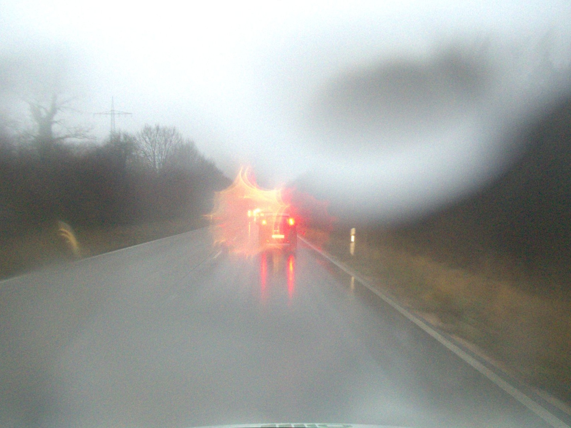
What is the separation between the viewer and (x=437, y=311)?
8.96 metres

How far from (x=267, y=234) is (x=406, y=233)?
849 cm

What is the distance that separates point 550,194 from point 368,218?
19.3 feet

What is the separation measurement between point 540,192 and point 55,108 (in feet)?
88.3

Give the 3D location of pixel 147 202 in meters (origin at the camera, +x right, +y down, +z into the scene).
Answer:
(-11.71, -0.91, 48.81)

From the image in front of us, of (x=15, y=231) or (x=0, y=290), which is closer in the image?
(x=0, y=290)

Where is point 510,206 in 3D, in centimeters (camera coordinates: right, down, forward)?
(679, -22, 1745)

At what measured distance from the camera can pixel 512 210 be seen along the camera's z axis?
17.1 metres

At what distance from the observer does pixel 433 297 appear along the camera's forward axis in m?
9.89

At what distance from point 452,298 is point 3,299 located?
7.65m

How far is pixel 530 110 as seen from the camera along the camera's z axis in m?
23.5

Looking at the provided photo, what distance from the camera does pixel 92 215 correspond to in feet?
107

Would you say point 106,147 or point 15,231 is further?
point 106,147

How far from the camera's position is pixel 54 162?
28118 mm

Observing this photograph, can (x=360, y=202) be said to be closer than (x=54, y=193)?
Yes

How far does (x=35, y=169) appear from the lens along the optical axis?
77.6ft

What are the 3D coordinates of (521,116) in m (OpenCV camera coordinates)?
(8.51, -3.37, 20.93)

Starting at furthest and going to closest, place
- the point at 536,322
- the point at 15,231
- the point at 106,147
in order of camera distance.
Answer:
1. the point at 106,147
2. the point at 15,231
3. the point at 536,322

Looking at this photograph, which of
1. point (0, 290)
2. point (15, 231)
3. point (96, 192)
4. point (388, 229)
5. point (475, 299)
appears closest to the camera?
point (475, 299)

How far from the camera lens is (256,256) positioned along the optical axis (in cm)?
2378

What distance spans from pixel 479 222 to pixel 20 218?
17439 millimetres

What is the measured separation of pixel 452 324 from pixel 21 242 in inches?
720

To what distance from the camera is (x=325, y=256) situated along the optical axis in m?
19.1
